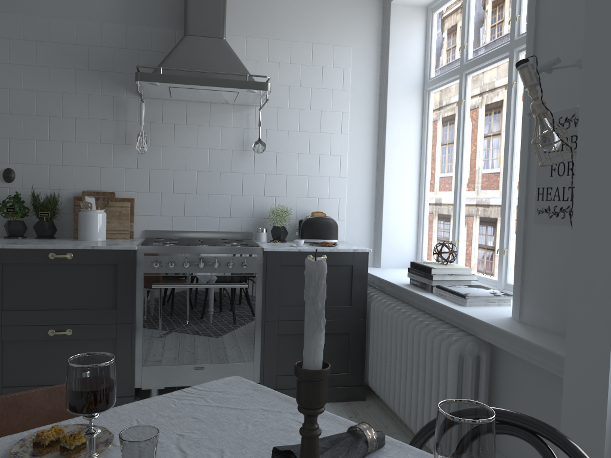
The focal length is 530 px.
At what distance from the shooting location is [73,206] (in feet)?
12.1

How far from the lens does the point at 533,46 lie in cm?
230

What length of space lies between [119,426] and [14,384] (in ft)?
7.96

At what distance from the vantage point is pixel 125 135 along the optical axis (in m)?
3.75

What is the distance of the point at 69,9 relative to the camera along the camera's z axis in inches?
143

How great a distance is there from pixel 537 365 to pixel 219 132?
8.82 ft

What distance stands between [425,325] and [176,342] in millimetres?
1540

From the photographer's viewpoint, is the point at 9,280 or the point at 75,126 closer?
the point at 9,280

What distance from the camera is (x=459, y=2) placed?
368 centimetres

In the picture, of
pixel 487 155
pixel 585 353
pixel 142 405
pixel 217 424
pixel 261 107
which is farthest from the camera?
pixel 261 107

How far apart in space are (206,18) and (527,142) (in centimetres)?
226

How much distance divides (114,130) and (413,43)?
91.5 inches

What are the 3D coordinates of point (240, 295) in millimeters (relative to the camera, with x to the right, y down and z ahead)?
(-417, 425, 3378)

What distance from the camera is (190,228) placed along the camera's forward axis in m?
3.88

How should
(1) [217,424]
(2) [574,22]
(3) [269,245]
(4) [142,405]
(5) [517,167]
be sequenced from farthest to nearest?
(3) [269,245], (5) [517,167], (2) [574,22], (4) [142,405], (1) [217,424]

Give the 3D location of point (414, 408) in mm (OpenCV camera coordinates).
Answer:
(595, 974, 2874)

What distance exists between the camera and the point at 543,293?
2218 millimetres

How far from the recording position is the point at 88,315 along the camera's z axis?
3.18m

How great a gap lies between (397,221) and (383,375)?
4.23 ft

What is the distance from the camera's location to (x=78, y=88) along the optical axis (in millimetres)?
3665

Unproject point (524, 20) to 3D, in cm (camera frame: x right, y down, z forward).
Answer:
(122, -117, 296)

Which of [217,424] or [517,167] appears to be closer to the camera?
[217,424]

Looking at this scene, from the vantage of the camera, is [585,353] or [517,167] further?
[517,167]
